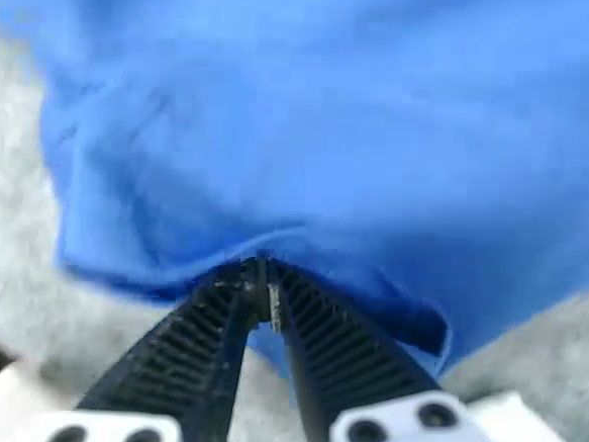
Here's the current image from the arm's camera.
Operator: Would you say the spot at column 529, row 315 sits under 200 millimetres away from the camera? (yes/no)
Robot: yes
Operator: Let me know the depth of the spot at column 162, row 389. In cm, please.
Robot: 8.6 centimetres
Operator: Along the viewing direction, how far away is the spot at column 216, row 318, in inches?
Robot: 4.1 inches
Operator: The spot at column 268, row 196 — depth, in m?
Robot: 0.116 metres
